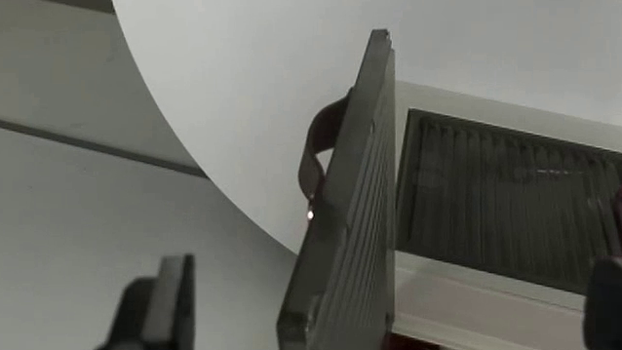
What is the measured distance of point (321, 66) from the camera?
71.0 centimetres

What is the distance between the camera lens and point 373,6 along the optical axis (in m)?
0.667

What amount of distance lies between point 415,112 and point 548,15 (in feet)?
0.450

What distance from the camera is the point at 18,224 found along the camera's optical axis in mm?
956

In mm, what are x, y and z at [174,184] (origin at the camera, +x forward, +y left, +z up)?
(1069, 208, -15)

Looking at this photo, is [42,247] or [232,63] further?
[42,247]

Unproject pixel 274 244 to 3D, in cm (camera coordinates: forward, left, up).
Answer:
(98.4, 5.1, -9.6)

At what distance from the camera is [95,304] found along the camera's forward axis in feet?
2.812

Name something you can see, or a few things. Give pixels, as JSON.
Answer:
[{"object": "dark strap handle", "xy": [316, 129]}]

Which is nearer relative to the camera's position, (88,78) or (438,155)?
(438,155)

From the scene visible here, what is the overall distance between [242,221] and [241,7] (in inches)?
15.66

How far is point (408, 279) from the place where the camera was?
475mm

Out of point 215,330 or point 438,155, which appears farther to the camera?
point 215,330

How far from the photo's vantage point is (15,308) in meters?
0.838

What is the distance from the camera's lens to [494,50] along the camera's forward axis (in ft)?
2.193

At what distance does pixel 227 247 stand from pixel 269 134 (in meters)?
0.262

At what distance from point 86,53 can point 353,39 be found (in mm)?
845

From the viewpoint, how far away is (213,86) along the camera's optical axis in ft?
2.441
